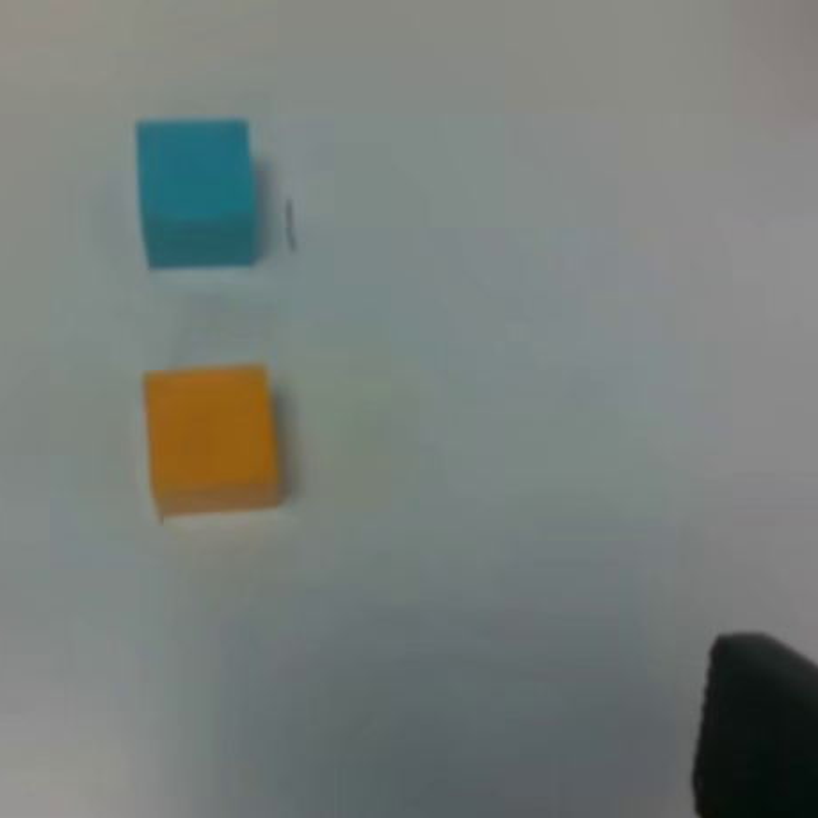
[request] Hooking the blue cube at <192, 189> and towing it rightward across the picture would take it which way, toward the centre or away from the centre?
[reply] toward the centre
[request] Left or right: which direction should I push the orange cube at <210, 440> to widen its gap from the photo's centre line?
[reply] left
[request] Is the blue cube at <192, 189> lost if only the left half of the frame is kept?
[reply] no
